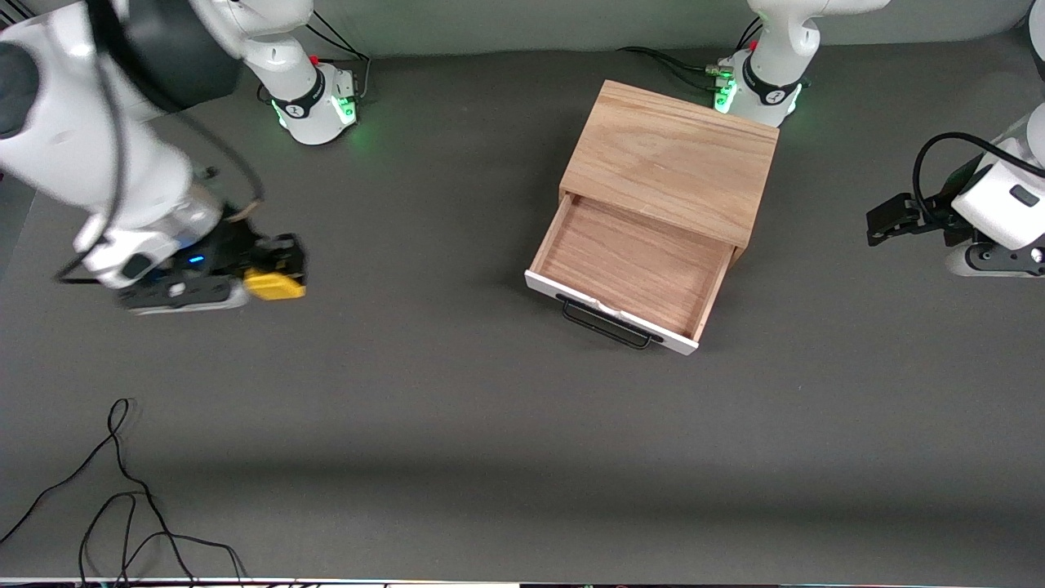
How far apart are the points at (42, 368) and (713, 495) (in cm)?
136.7
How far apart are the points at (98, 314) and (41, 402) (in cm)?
19.7
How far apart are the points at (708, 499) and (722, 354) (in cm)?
27.4
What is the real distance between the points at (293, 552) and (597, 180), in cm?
86.3
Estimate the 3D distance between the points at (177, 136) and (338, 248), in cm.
53.6
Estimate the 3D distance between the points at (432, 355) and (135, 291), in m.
0.62
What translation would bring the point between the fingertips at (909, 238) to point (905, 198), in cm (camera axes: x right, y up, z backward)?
-7.0, 3.2, 9.1
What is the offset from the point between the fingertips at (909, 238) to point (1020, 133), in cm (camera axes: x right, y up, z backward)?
-5.3, 6.8, 20.0
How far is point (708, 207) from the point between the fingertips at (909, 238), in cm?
32.7
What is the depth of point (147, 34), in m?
0.41
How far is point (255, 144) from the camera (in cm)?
127.5
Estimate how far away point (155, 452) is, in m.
1.03
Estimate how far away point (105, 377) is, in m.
1.09
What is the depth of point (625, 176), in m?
0.96
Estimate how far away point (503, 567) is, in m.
0.94
